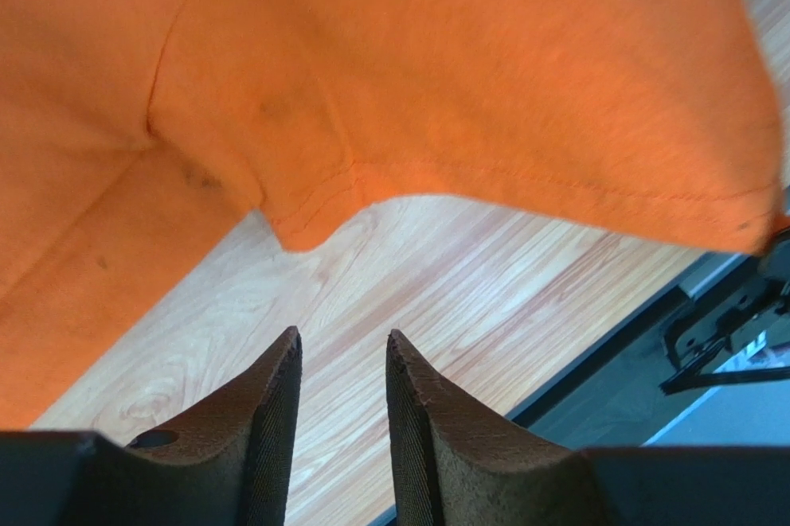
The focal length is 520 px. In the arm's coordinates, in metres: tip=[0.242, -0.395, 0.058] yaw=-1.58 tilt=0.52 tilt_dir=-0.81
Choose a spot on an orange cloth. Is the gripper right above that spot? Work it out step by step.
Orange cloth: at (73, 118)
Going straight down, the gripper lands at: (294, 263)
Error right in the image ≈ -0.060 m
Error up in the image ≈ 0.058 m
Image right, in the arm's axes = (cos(yaw), sin(yaw)) = (cos(-1.58), sin(-1.58)) = (-0.009, -1.000)
Image up, in the arm's axes = (-sin(yaw), cos(yaw)) = (1.000, -0.009)
Move = error right * image right + error up * image up = -0.060 * (-0.009, -1.000) + 0.058 * (1.000, -0.009) = (0.059, 0.059) m
New position = tip + move = (0.242, -0.395) + (0.059, 0.059) = (0.301, -0.336) m
Distance to move = sqrt(0.059^2 + 0.059^2) = 0.083 m
Lined up (within 0.02 m)? 0.083 >= 0.02, so no
